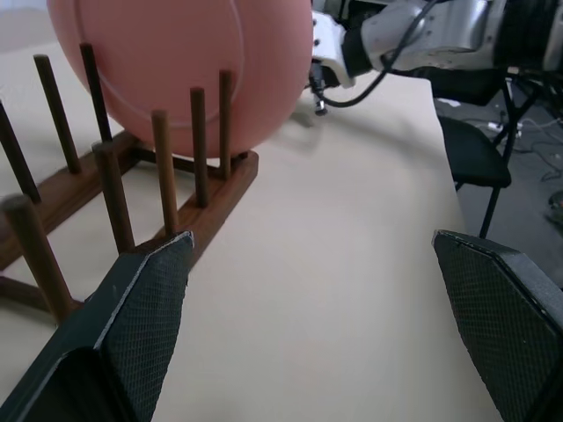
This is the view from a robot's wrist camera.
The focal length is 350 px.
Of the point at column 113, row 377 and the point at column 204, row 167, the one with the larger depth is the point at column 204, row 167.
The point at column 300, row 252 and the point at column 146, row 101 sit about 6.3 in from each other.
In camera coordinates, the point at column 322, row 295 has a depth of 8.1 in.
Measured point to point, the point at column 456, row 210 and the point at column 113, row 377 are 11.7 in apart.
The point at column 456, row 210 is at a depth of 11.6 in.
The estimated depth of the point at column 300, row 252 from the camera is 9.2 in.
